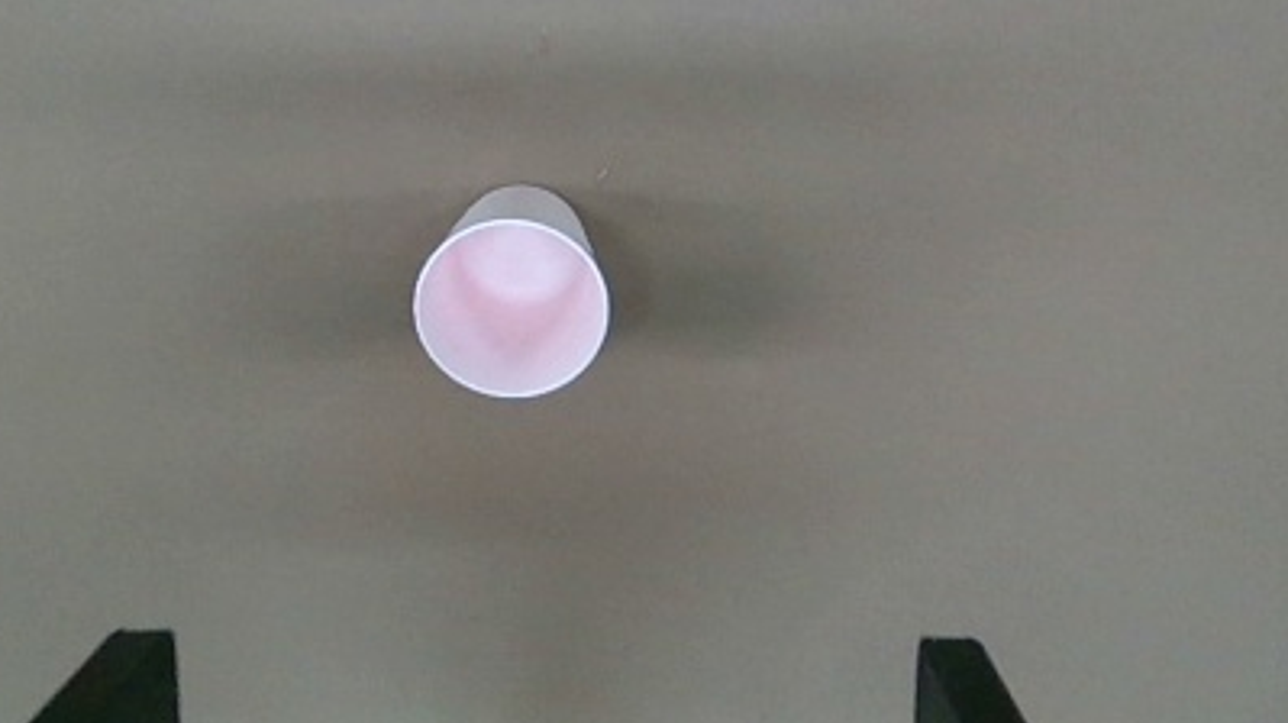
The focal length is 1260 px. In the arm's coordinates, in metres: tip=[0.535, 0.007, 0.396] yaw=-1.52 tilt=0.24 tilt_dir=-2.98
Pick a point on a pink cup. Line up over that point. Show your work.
Pink cup: pixel (511, 292)
Where the gripper would land: (580, 40)
Error right in the image ≈ -0.035 m
Error up in the image ≈ -0.112 m
Image right, in the arm's axes = (cos(yaw), sin(yaw)) = (cos(-1.52), sin(-1.52)) = (0.051, -0.999)
Image up, in the arm's axes = (-sin(yaw), cos(yaw)) = (0.999, 0.051)
Move = error right · image right + error up · image up = -0.035 · (0.051, -0.999) + (-0.112) · (0.999, 0.051) = (-0.114, 0.029) m
Target = tip + move = (0.535, 0.007) + (-0.114, 0.029) = (0.421, 0.036) m
Length of the move = √((-0.114)² + 0.029²) = 0.118 m
Lined up already (within 0.02 m)? 0.118 ≥ 0.02, so no
